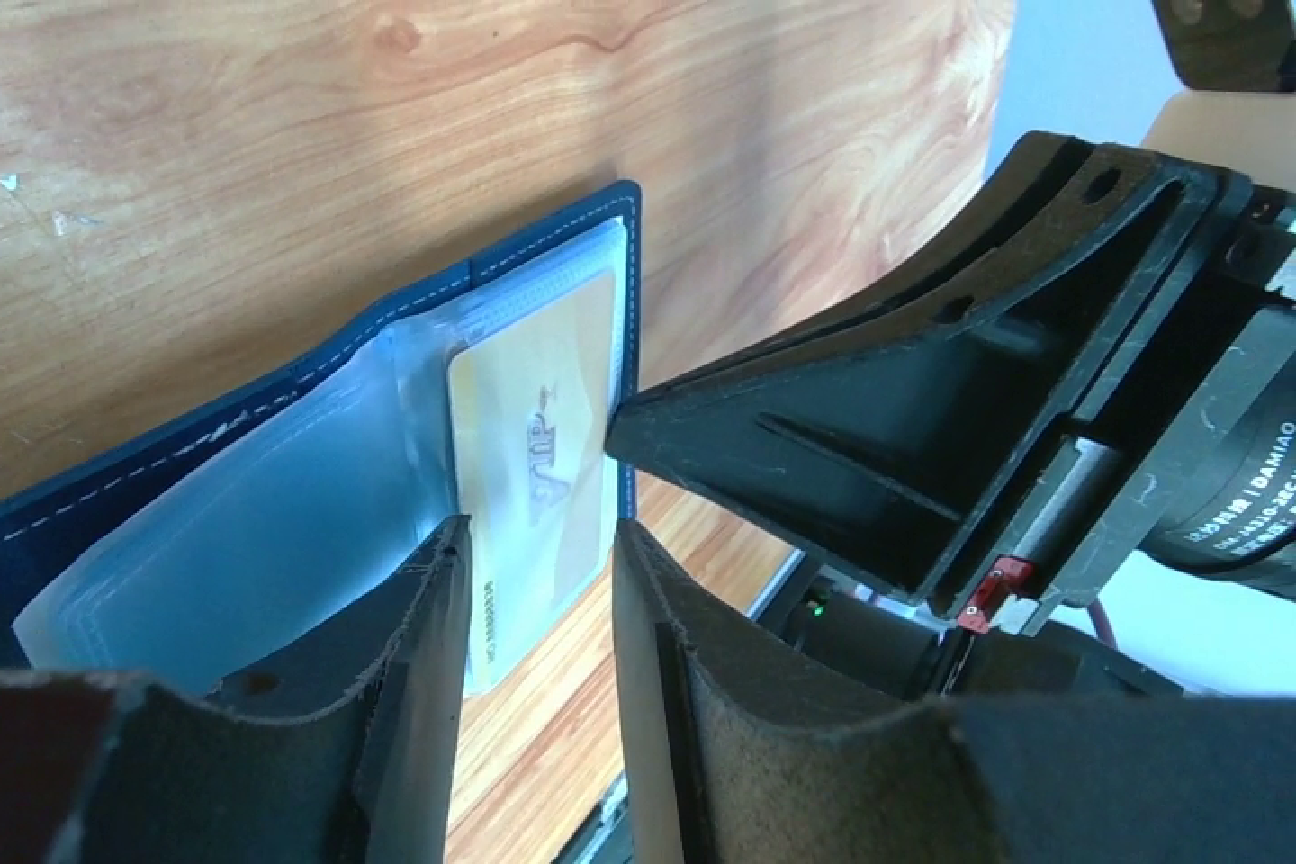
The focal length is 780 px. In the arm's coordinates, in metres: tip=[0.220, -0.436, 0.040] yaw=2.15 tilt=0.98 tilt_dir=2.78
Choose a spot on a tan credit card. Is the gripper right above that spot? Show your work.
Tan credit card: at (531, 378)
Spot straight below the gripper: (473, 502)
Gap right in the image ≈ 0.017 m
Gap up in the image ≈ 0.022 m
Image right, in the arm's axes = (cos(yaw), sin(yaw)) = (cos(2.15), sin(2.15)) = (-0.547, 0.837)
Image up, in the arm's axes = (-sin(yaw), cos(yaw)) = (-0.837, -0.547)
Move = gap right × image right + gap up × image up = 0.017 × (-0.547, 0.837) + 0.022 × (-0.837, -0.547) = (-0.028, 0.002) m
Goal = tip + move = (0.220, -0.436) + (-0.028, 0.002) = (0.192, -0.434) m
Length of the move = √((-0.028)² + 0.002²) = 0.028 m
Lined up (within 0.02 m)? 0.028 ≥ 0.02, so no
